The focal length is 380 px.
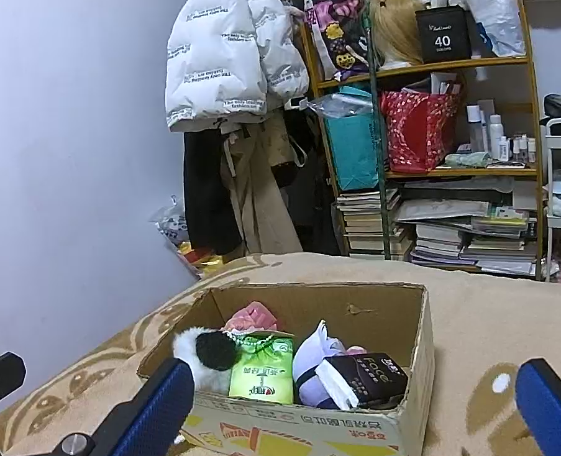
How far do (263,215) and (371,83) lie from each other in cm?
58.5

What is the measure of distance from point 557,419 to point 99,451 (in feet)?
0.345

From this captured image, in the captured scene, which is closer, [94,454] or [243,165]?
[94,454]

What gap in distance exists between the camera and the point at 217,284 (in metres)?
0.730

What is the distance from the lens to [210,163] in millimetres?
1260

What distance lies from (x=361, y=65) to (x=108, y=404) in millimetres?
1102

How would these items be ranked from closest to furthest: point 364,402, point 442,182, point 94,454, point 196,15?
point 94,454 < point 364,402 < point 196,15 < point 442,182

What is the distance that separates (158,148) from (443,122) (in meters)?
1.026

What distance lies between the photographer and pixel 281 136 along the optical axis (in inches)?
51.73

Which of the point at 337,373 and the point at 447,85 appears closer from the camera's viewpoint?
the point at 337,373

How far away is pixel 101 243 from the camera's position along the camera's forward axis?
4.213ft

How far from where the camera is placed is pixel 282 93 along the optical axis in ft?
3.707

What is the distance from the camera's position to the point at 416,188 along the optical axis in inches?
46.50

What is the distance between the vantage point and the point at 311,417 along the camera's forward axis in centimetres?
23.5

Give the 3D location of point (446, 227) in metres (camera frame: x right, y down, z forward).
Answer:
(0.518, -0.007, 1.122)

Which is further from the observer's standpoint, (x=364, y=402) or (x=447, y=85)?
(x=447, y=85)

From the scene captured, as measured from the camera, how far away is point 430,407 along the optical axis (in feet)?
1.034

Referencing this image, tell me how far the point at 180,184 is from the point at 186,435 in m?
1.237

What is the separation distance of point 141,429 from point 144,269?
55.71 inches

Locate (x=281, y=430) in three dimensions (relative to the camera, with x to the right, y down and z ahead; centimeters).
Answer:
(-0.4, 15.1, 26.1)

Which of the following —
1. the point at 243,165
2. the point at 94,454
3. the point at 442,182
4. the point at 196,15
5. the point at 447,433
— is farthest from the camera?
the point at 243,165

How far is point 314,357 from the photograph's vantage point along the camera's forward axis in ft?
0.945

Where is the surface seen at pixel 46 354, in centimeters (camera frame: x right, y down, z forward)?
(-85.5, 41.7, 112.5)
